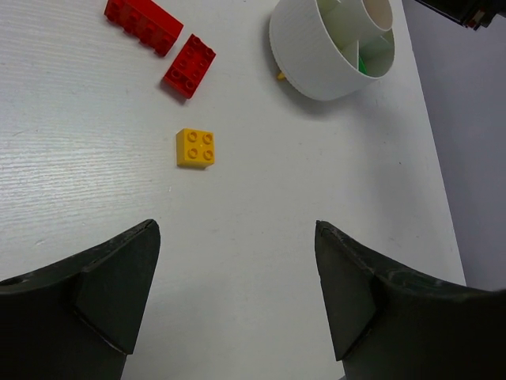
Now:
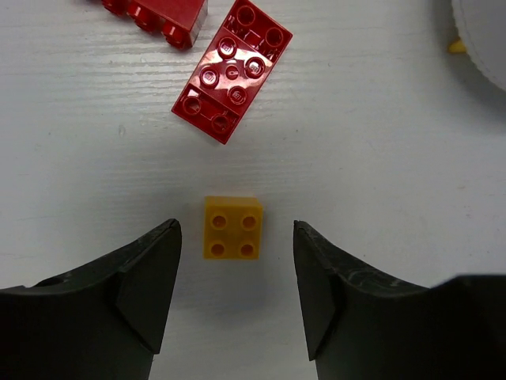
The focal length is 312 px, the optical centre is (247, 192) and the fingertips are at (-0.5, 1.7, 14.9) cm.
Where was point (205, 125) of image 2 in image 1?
[182, 85]
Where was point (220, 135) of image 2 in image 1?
[189, 90]
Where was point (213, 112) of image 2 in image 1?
[186, 79]
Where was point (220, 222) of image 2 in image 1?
[194, 135]
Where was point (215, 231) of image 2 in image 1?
[191, 142]
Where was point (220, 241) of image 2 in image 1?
[195, 147]
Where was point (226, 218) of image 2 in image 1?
[197, 133]
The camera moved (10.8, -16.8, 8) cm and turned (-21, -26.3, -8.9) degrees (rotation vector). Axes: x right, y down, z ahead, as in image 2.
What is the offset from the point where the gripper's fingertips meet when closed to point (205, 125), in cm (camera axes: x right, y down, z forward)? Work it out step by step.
In image 1: (182, 85)
Lens distortion: small
With the camera's turn undone = (182, 85) rotated by (21, 26.3, 8.9) degrees = (365, -75)
Shift in y = -75 - 125 = -200 px
Pixels from centre = -75 - 192 = -267 px
Depth = (focal length * move down - pixels from centre * move ahead) / shift = (312 * (-16.8) - (-267) * 8) / (-200) = (-5241.6 - (-2136)) / (-200) = -3105.6 / (-200) = 15.5 cm
Right of the camera = (x - centre x) * depth / focal length = (205 - 247) * 15.5 / 312 = -2.1 cm
Down from the camera = (y - centre y) * depth / focal length = (125 - 192) * 15.5 / 312 = -3.3 cm
Offset = (right, down, depth) - fingertips = (-2.1, -3.3, 15.5) - (-0.5, 1.7, 14.9) = (-1.6, -5.0, 0.6) cm
Would the fingertips close on that exact spot? no
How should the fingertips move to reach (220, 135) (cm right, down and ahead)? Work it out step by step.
In image 1: (189, 90)
Lens distortion: small
With the camera's turn undone = (189, 90) rotated by (21, 26.3, 8.9) degrees = (372, -68)
Shift in y = -68 - 135 = -203 px
Pixels from centre = -68 - 192 = -260 px
Depth = (focal length * move down - pixels from centre * move ahead) / shift = (312 * (-16.8) - (-260) * 8) / (-203) = (-5241.6 - (-2080)) / (-203) = -3161.6 / (-203) = 15.6 cm
Right of the camera = (x - centre x) * depth / focal length = (220 - 247) * 15.6 / 312 = -1.3 cm
Down from the camera = (y - centre y) * depth / focal length = (135 - 192) * 15.6 / 312 = -2.8 cm
Offset = (right, down, depth) - fingertips = (-1.3, -2.8, 15.6) - (-0.5, 1.7, 14.9) = (-0.8, -4.5, 0.7) cm
Would the fingertips close on that exact spot? no
